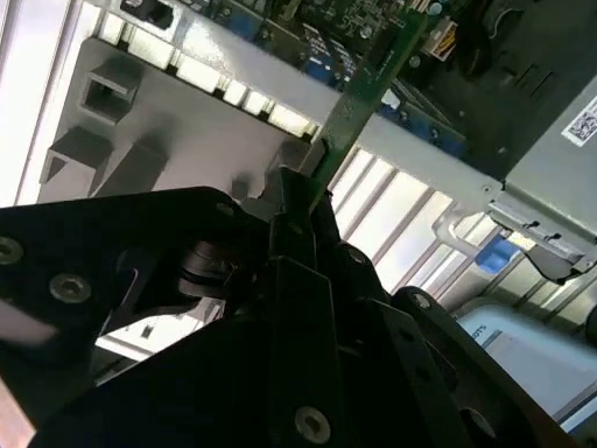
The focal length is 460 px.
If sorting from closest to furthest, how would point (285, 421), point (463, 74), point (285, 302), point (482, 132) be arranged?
point (285, 421)
point (285, 302)
point (482, 132)
point (463, 74)

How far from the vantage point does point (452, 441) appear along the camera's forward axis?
72 millimetres

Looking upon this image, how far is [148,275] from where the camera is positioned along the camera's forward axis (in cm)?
9.6

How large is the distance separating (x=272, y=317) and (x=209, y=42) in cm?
13.7

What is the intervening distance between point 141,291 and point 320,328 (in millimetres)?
40

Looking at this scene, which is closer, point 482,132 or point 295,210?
point 295,210

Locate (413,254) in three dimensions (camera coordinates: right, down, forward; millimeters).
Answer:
(109, 30, 448)

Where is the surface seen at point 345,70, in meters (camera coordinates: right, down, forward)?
(0.024, -0.080, 0.243)

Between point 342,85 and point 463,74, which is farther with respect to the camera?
point 463,74

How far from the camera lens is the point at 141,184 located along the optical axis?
326 millimetres

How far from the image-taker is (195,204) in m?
0.106

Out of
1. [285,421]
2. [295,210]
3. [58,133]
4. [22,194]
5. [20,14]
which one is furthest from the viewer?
[22,194]

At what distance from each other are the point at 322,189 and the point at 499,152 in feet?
0.410

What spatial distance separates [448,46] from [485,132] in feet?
0.278

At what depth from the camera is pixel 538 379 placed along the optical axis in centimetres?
51.2

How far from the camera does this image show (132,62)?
33.7cm

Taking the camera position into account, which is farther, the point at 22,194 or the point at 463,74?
the point at 22,194

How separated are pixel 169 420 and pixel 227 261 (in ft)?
0.171

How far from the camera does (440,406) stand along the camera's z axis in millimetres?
78

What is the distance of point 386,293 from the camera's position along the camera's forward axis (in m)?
0.123

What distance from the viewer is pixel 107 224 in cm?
8.6

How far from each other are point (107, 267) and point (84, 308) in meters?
0.011

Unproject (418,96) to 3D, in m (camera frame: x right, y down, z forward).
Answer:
(0.076, -0.081, 0.299)
